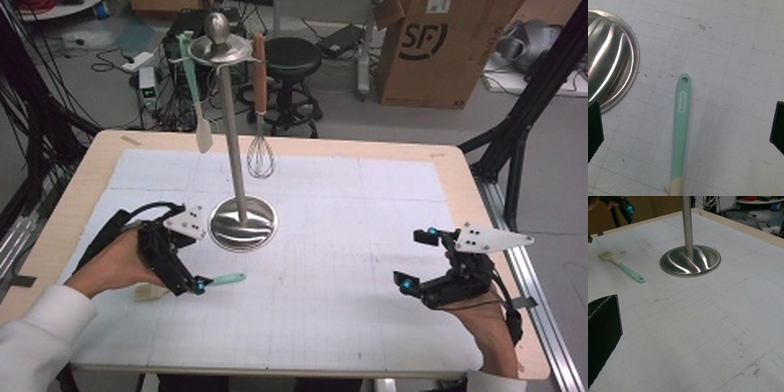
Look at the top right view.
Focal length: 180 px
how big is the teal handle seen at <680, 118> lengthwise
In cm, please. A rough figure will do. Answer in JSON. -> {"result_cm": 11}
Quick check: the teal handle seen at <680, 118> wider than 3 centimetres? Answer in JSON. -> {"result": false}
